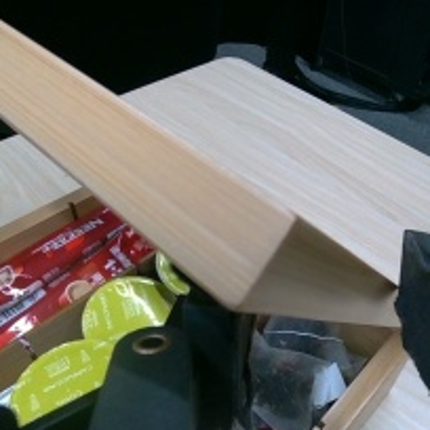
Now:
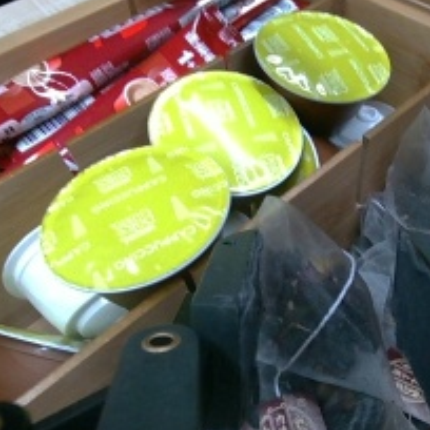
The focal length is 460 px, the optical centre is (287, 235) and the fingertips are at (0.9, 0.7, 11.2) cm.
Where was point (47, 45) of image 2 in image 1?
[9, 245]
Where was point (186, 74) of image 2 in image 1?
[110, 278]
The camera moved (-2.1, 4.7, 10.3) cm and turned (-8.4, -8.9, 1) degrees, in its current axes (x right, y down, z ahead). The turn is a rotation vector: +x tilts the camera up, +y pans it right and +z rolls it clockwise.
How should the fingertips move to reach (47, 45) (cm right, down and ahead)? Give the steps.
Match in image 1: (9, 245)
Lens distortion: small
With the camera's turn undone = (9, 245) rotated by (8.4, 8.9, -1) degrees = (97, 183)
Shift in y = 183 − 45 = 138 px
Pixels from centre = 183 − 235 = -52 px
Depth = (focal length × move down − pixels from centre × move ahead) ÷ shift = (460 × 4.7 − (-52) × 10.3) ÷ 138 = (2162 − (-535.6)) ÷ 138 = 2697.6 ÷ 138 = 19.5 cm
Right of the camera ≈ -10.3 cm
Down from the camera ≈ -8.2 cm
From the fingertips = (right, down, depth) − fingertips = (-10.3, -8.2, 19.5) − (0.9, 0.7, 11.2) = (-11.2, -8.9, 8.3) cm
Between the fingers? no
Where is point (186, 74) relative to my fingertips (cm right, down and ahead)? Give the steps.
Match in image 1: (110, 278)
Lens distortion: small
With the camera's turn undone = (110, 278) rotated by (8.4, 8.9, -1) degrees = (189, 212)
Shift in y = 212 − 74 = 138 px
Pixels from centre = 212 − 235 = -23 px
Depth = (focal length × move down − pixels from centre × move ahead) ÷ shift = (460 × 4.7 − (-23) × 10.3) ÷ 138 = (2162 − (-236.9)) ÷ 138 = 2398.9 ÷ 138 = 17.4 cm
Right of the camera = (x − centre x) × depth ÷ focal length = (186 − 287) × 17.4 ÷ 460 = -3.8 cm
Down from the camera = (y − centre y) × depth ÷ focal length = (74 − 235) × 17.4 ÷ 460 = -6.1 cm
From the fingertips = (right, down, depth) − fingertips = (-3.8, -6.1, 17.4) − (0.9, 0.7, 11.2) = (-4.7, -6.8, 6.2) cm
Between the fingers? no
